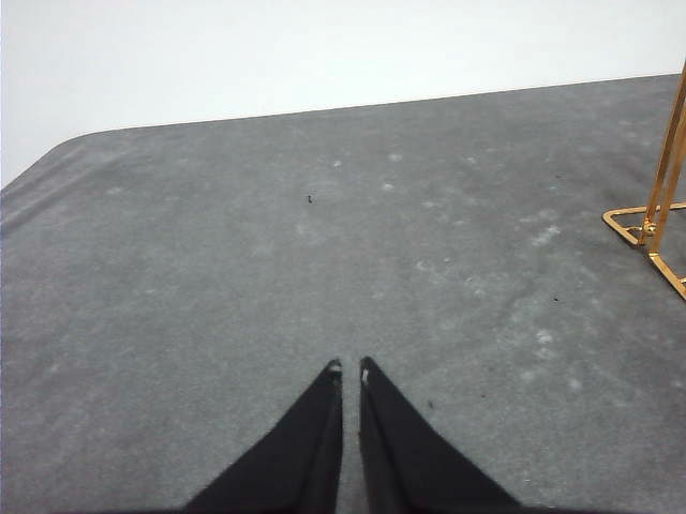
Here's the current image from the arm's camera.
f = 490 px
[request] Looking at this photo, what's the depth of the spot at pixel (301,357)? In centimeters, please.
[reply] 29.2 centimeters
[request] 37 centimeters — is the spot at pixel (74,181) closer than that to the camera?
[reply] no
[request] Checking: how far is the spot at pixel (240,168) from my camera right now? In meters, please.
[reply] 0.540 meters
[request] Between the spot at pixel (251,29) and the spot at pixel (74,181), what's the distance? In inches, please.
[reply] 11.5 inches
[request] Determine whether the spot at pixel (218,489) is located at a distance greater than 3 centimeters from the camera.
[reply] yes
